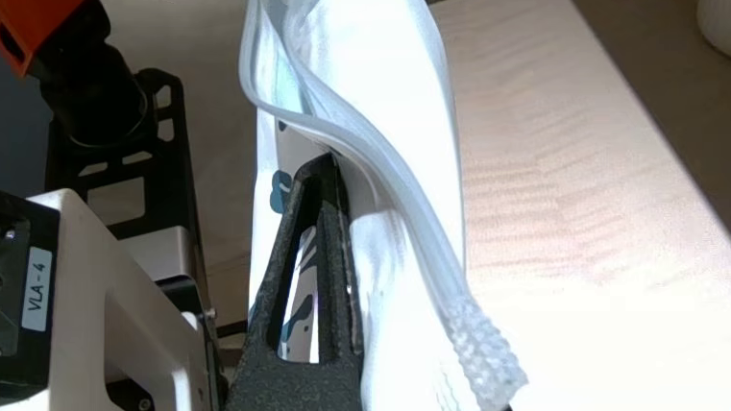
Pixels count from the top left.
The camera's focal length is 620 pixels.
Prompt: Please give distance of the surface at (207, 175) from the surface at (674, 104). [millimetres]
Response: 1124 mm

Prompt: Estimate the distance between the camera and the surface at (200, 353). [millimetres]
Response: 478 mm

Prompt: Checking: how far is the surface at (125, 206) from my camera right now in millimetres?
Response: 574 mm

Prompt: What depth does the camera see the surface at (546, 253) at in millimetres?
Response: 382 mm

Prompt: hey which is further back, the surface at (207, 175) or the surface at (674, 104)
Response: The surface at (207, 175)

